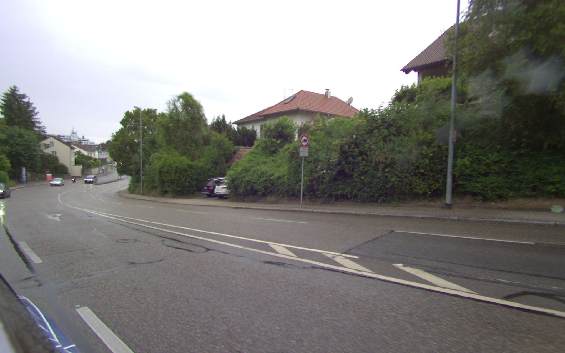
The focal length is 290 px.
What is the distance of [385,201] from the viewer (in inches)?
527

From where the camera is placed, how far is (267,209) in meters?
16.0

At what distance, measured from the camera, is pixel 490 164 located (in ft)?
36.6

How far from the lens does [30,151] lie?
60.8 metres

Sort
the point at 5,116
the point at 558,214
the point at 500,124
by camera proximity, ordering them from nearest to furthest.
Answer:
the point at 558,214
the point at 500,124
the point at 5,116

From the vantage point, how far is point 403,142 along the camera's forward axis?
541 inches

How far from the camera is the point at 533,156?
10784 mm

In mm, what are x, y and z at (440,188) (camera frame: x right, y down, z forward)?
(6699, 516, 12072)

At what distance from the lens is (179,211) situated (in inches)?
654

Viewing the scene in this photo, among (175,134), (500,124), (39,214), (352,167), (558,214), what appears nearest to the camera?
(558,214)

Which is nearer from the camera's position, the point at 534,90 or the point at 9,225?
the point at 534,90

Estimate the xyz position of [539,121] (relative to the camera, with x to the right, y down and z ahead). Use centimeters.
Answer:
(890, -180, 998)

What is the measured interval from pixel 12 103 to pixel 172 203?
6814cm

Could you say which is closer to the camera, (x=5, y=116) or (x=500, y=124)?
(x=500, y=124)

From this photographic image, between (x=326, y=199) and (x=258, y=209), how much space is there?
12.3 ft

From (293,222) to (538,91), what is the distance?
28.8 ft

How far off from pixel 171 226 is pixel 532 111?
13.0 meters

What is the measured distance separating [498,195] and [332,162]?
685cm

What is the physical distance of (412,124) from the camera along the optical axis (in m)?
14.2

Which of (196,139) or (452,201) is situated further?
(196,139)

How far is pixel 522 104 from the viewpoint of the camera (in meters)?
10.0

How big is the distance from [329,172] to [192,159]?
774 inches

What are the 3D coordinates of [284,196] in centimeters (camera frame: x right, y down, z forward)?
(39, 119, 1740)
